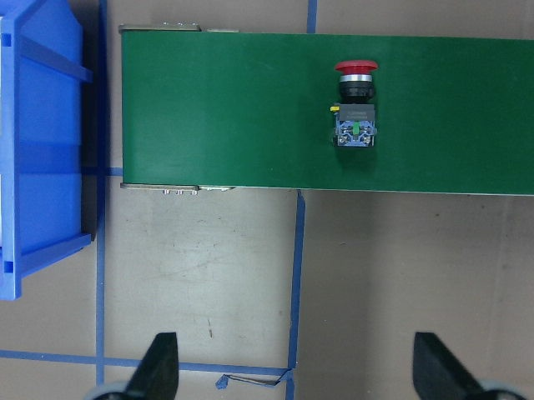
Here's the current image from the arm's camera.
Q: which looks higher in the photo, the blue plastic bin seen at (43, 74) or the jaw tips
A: The blue plastic bin seen at (43, 74) is higher in the photo.
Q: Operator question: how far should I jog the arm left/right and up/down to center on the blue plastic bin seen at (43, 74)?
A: Slide 228 millimeters to the left and 154 millimeters up.
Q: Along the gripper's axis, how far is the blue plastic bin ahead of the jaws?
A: Roughly 223 millimeters.
